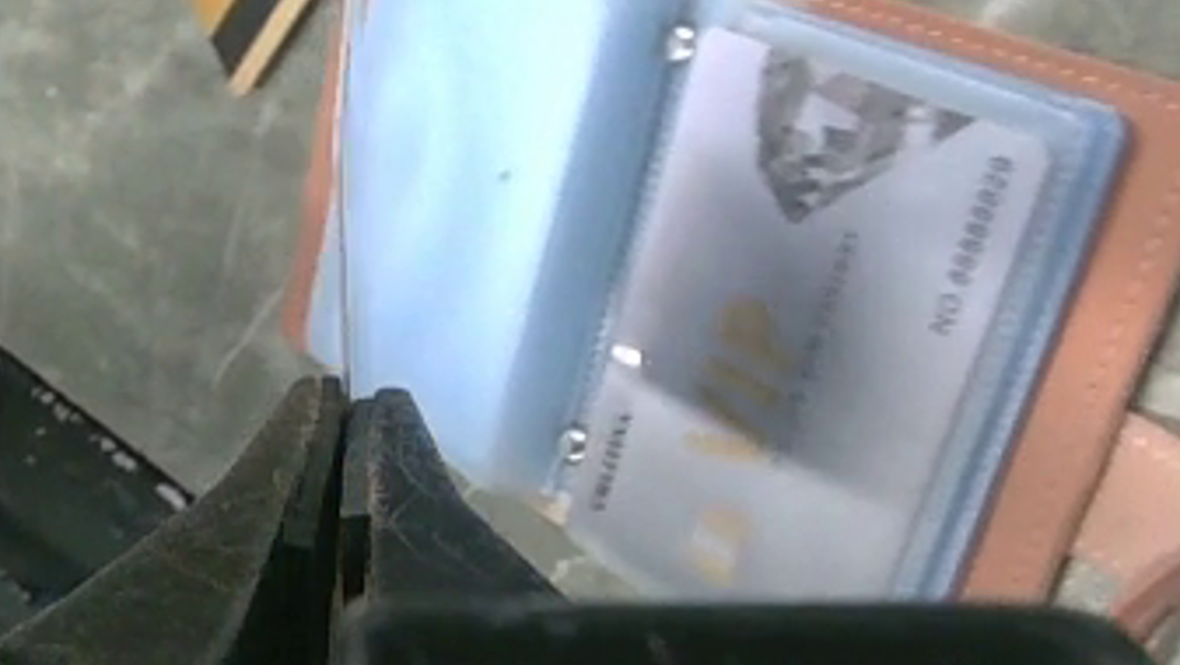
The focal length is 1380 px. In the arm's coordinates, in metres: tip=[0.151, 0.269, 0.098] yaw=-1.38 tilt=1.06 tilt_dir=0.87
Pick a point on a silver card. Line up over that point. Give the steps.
Silver card: at (856, 236)
Going straight down, the gripper lands at: (775, 312)
Error right in the picture: about 0.011 m
Error up in the picture: about 0.012 m
Picture right, in the arm's axes = (cos(yaw), sin(yaw)) = (cos(-1.38), sin(-1.38)) = (0.190, -0.982)
Picture up, in the arm's axes = (-sin(yaw), cos(yaw)) = (0.982, 0.190)
Move = error right * picture right + error up * picture up = 0.011 * (0.190, -0.982) + 0.012 * (0.982, 0.190) = (0.014, -0.009) m
Target = tip + move = (0.151, 0.269) + (0.014, -0.009) = (0.165, 0.260) m
Distance to move = sqrt(0.014^2 + (-0.009)^2) = 0.017 m
Lined up before the move (within 0.02 m)? 0.017 < 0.02, so yes
